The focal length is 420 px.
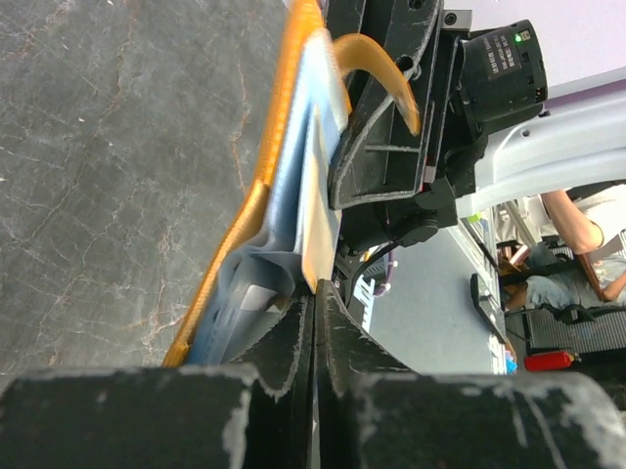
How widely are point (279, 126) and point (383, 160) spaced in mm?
102

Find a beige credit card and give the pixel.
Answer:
[323,220]

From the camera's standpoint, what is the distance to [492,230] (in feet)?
3.592

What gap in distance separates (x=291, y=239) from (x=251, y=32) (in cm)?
44.9

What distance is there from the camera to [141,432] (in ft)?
0.105

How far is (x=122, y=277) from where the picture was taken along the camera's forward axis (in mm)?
284

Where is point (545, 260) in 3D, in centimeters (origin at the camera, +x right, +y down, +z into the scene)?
(182.4, 20.3, 326.2)

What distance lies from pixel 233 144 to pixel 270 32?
0.206 meters

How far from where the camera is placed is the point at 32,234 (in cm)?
24.9

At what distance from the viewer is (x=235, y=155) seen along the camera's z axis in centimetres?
40.9

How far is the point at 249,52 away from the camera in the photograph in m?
0.482

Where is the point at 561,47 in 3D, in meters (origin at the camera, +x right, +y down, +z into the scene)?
(0.351, -0.264, 0.583)

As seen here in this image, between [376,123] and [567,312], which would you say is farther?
[567,312]

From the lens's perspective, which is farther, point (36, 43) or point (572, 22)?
point (572, 22)

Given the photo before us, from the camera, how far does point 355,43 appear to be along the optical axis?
16.9cm

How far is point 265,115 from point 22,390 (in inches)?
18.02

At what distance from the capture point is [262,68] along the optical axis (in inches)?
19.40

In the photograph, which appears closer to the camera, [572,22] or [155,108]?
[155,108]
